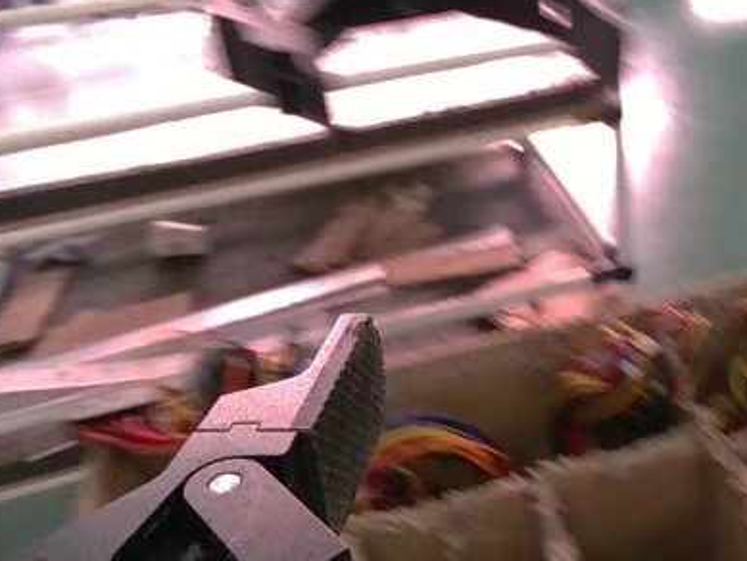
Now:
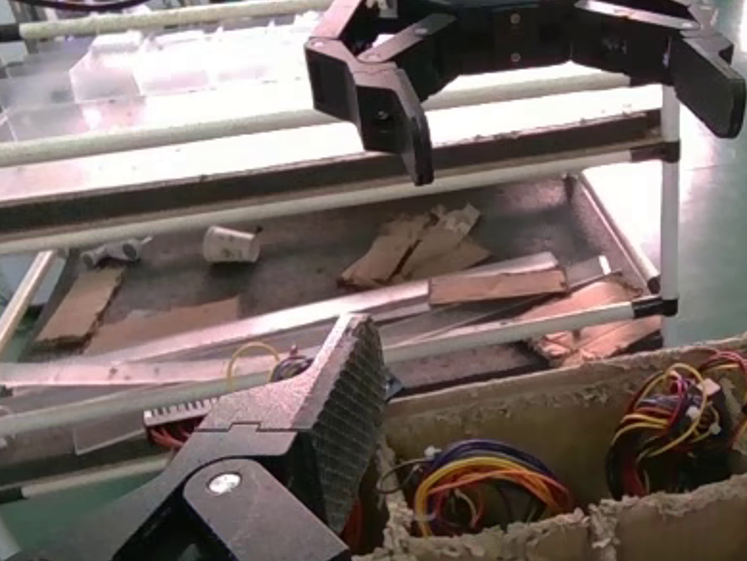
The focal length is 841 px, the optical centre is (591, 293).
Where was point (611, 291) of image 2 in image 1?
[568, 260]
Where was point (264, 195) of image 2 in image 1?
[204, 183]
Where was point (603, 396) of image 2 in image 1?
[543, 361]
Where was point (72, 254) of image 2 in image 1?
[12, 258]
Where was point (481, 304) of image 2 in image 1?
[438, 282]
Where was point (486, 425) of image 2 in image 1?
[425, 398]
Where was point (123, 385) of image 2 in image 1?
[74, 387]
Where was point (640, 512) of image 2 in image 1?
[584, 476]
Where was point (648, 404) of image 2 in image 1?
[590, 368]
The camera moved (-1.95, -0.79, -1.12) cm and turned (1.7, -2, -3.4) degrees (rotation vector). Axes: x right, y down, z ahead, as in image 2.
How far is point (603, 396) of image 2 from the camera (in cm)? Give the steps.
Match in image 1: (543, 361)
Lens distortion: small
Without the rotation = (543, 361) rotated by (-1.7, 2, 3.4) degrees = (568, 384)
Parallax in x = 568 - 603 = -35 px
Pixels from centre = 568 - 591 = -23 px
Depth = (focal length × move right - pixels from centre × move ahead) / parallax = (841 × (-1.95) - (-23) × (-1.12)) / (-35) = (-1639.95 - 25.76) / (-35) = -1665.71 / (-35) = 47.6 cm
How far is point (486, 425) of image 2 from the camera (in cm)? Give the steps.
Match in image 1: (425, 398)
Lens distortion: small
Without the rotation = (425, 398) rotated by (-1.7, 2, 3.4) degrees = (448, 414)
Parallax in x = 448 - 486 = -38 px
Pixels from centre = 448 - 591 = -143 px
Depth = (focal length × move right - pixels from centre × move ahead) / parallax = (841 × (-1.95) - (-143) × (-1.12)) / (-38) = (-1639.95 - 160.16) / (-38) = -1800.11 / (-38) = 47.4 cm
